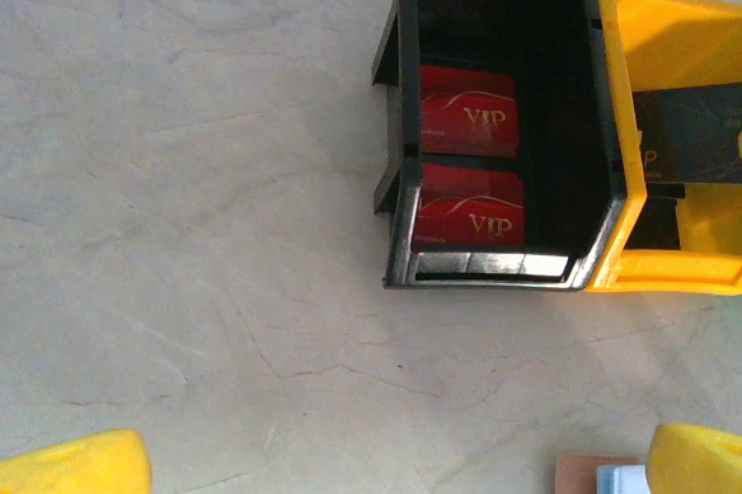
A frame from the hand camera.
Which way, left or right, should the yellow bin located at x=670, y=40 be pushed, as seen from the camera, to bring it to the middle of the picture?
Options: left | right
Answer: left
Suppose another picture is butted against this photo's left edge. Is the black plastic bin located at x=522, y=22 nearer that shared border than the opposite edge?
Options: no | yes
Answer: no
